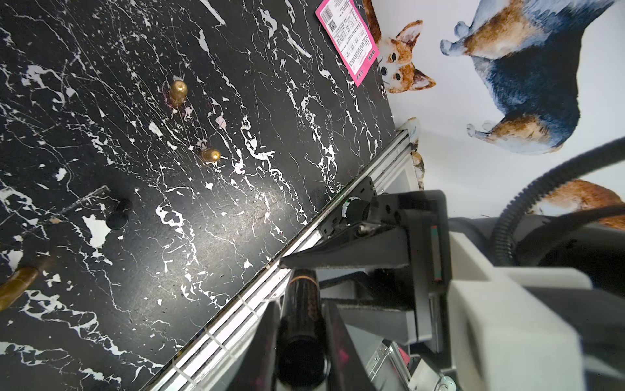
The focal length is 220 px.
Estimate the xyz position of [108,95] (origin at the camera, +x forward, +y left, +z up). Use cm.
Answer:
(27.7, 25.0, 11.3)

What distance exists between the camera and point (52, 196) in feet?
0.853

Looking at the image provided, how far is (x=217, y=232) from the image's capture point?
14.73 inches

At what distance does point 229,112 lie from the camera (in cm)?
36.1

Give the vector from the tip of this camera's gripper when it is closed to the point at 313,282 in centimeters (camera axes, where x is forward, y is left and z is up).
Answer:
(1.7, -0.4, 0.6)

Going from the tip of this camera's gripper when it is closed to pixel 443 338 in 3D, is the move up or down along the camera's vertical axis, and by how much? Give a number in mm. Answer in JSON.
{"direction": "down", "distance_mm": 31}

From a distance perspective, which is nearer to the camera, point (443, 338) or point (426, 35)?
point (443, 338)

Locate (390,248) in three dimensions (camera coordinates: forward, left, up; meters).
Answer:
(0.128, -0.050, -0.031)

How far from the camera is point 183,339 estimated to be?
0.365 metres

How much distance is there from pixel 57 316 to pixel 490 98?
810mm

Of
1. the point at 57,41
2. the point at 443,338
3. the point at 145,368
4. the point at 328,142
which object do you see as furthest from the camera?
the point at 328,142

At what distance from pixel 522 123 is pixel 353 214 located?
1.280 feet

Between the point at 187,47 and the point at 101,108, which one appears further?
the point at 187,47

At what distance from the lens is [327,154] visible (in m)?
0.489

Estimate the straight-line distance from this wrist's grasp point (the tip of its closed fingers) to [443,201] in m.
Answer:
0.101

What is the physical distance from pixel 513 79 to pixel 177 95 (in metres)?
0.594

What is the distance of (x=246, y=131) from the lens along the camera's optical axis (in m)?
0.382

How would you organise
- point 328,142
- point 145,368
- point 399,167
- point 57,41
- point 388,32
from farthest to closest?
point 399,167 → point 388,32 → point 328,142 → point 145,368 → point 57,41

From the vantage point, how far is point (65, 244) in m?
0.271

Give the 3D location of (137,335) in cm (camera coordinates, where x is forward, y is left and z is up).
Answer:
(32.7, 25.2, -20.3)

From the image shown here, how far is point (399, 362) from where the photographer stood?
765 mm

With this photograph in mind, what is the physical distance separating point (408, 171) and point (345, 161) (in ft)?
0.865

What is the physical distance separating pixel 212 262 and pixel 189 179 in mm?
137

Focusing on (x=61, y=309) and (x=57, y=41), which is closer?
(x=57, y=41)

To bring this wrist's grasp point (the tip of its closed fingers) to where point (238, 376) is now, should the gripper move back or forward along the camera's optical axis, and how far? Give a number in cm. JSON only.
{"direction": "back", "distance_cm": 3.7}

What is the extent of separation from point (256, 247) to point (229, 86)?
10.66 inches

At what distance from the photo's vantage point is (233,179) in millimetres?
379
